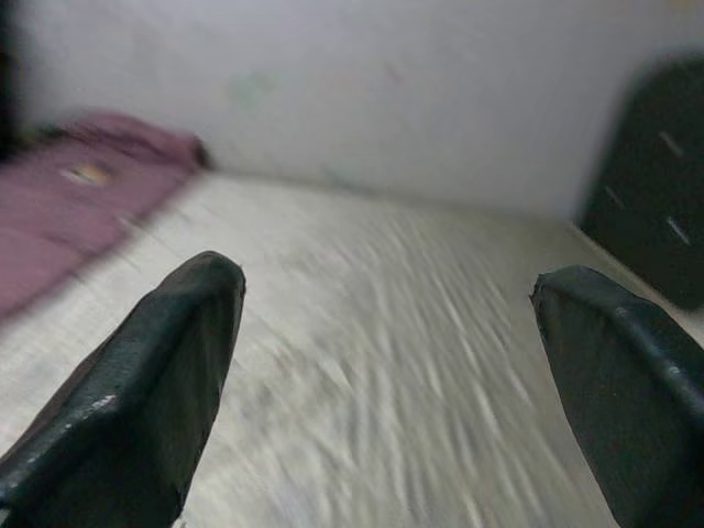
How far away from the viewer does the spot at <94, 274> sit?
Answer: 845 mm
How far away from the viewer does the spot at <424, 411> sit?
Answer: 649 mm
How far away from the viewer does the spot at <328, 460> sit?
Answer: 553 mm
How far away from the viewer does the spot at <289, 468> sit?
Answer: 535 mm
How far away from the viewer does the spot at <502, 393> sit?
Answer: 712 mm
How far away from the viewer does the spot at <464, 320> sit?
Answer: 890 mm
